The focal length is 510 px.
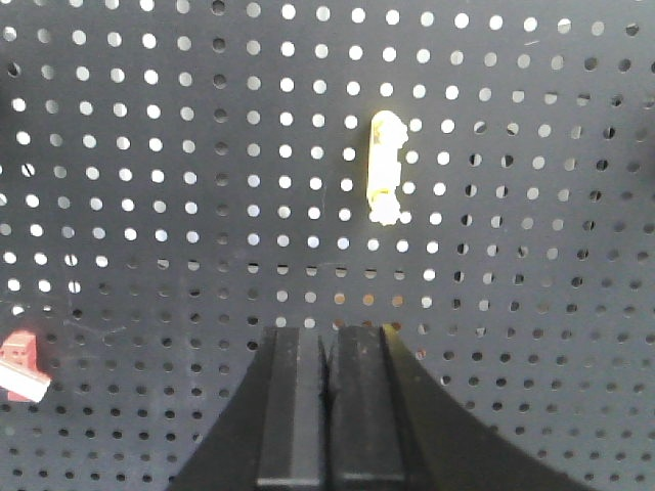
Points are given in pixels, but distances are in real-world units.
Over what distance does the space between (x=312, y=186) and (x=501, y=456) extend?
0.663ft

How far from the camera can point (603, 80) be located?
0.812 ft

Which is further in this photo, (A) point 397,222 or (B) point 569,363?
(B) point 569,363

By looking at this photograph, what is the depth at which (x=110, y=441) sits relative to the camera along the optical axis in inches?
12.13

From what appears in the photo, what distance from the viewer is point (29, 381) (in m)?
0.275

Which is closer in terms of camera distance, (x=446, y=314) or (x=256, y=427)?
(x=256, y=427)

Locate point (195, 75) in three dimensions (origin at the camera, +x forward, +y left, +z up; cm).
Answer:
(24.4, 6.2, 7.4)

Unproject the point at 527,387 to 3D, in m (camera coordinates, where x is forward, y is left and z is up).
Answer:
(0.298, -0.119, -0.094)

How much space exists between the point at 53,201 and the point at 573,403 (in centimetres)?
31.3

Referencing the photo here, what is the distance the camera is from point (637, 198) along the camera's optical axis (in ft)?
0.873

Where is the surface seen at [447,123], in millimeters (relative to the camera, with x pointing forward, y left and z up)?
(251, -61, 53)

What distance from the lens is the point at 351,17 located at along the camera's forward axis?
237 mm

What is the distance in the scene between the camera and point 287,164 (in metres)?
0.257

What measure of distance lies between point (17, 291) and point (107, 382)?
0.071 meters

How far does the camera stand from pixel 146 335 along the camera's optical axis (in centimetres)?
28.6

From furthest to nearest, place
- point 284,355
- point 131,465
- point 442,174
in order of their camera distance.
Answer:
point 131,465 > point 442,174 > point 284,355

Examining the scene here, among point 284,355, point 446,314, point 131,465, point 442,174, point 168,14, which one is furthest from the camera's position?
point 131,465

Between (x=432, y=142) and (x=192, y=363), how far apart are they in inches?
7.16

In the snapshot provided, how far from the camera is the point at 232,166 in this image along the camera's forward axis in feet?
0.842

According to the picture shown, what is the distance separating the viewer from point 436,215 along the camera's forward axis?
0.874 feet

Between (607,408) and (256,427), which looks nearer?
(256,427)

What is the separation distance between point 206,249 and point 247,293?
0.109ft

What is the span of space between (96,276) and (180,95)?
0.109 meters
